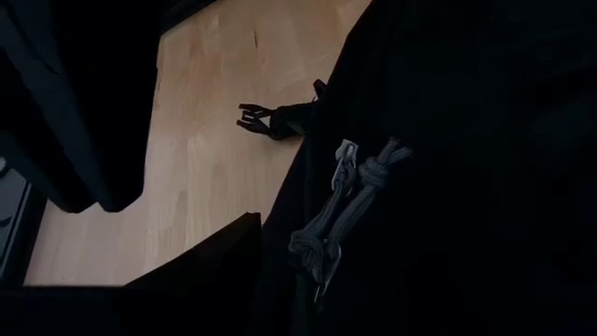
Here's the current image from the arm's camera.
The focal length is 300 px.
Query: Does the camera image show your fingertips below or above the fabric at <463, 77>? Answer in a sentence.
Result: The fingertips appear below the fabric at <463, 77> in the camera image.
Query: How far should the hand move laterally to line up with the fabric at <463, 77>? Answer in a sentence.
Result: The lateral move that lines the hand up with the fabric at <463, 77> is 8 cm right.
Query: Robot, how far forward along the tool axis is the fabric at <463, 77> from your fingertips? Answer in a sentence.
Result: Projected onto the approach axis, the distance from the fingertips to the fabric at <463, 77> comes to 8 cm.
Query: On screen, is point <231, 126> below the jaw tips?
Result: No.
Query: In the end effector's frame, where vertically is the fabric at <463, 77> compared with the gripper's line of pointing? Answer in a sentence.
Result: The tool-frame vertical offset from the gripper line to the fabric at <463, 77> comes out to 5 cm up.
